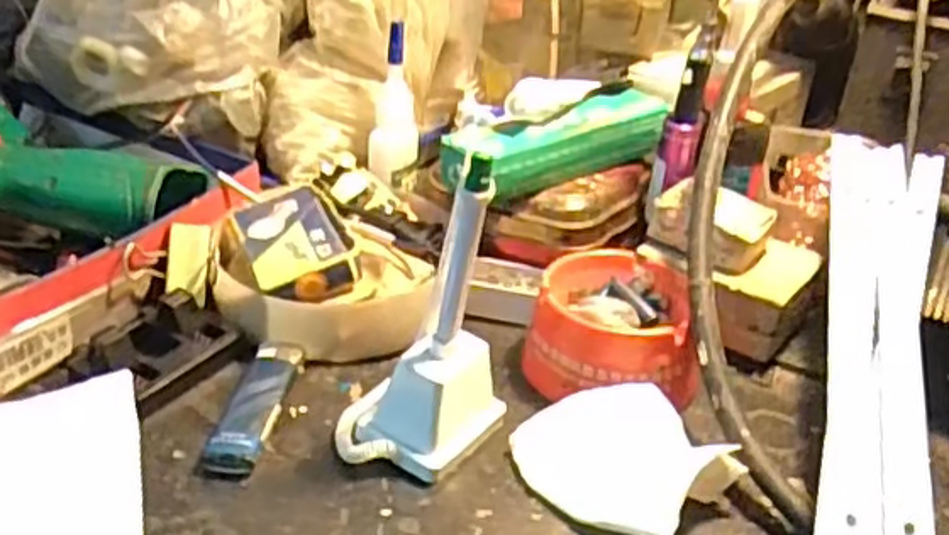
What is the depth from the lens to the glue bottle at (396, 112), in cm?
55.7
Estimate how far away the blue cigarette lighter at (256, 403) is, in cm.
42.6
